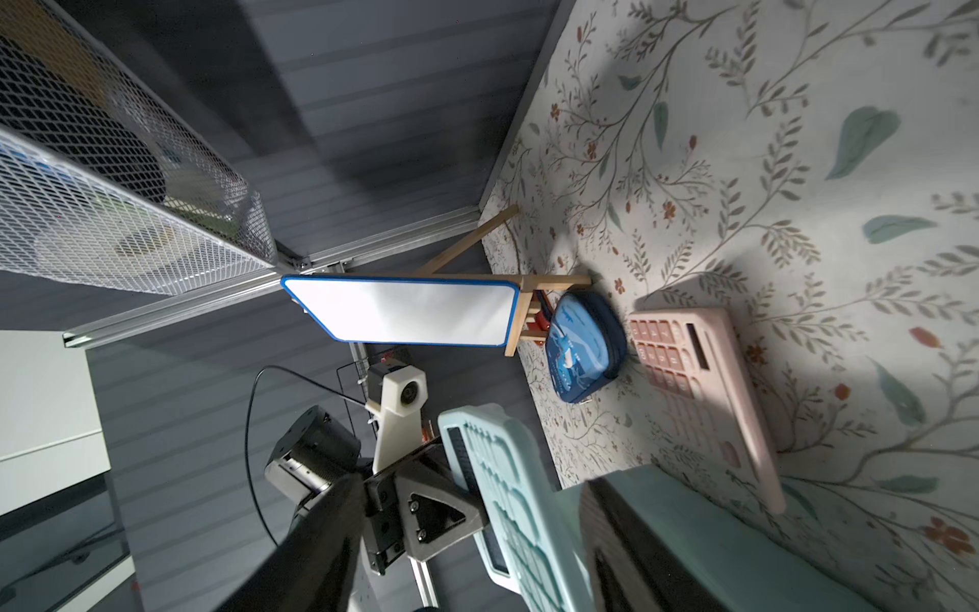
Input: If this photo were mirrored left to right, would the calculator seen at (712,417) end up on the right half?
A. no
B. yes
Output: A. no
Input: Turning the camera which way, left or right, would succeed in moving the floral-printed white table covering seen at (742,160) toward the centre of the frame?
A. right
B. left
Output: A. right
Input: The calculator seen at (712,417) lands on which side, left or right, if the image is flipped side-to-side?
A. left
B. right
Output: A. left
